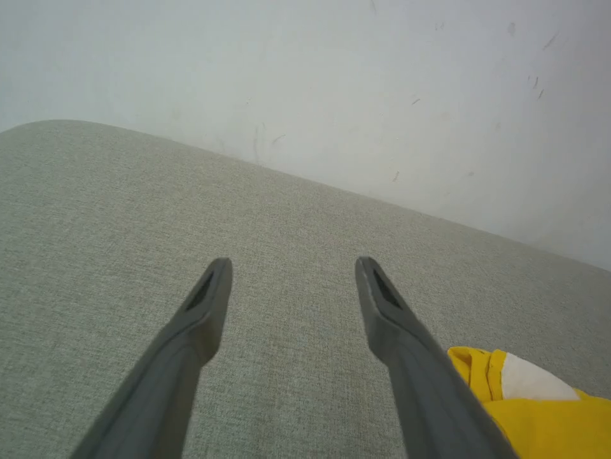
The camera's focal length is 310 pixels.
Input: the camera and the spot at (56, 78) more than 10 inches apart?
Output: yes
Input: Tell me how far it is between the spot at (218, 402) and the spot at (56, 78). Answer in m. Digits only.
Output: 0.633
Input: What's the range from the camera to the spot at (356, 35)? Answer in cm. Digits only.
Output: 45.0
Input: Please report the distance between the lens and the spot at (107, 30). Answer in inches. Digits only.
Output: 18.7
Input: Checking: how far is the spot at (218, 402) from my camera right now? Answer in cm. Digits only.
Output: 17.9
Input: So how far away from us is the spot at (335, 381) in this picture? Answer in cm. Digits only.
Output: 20.5
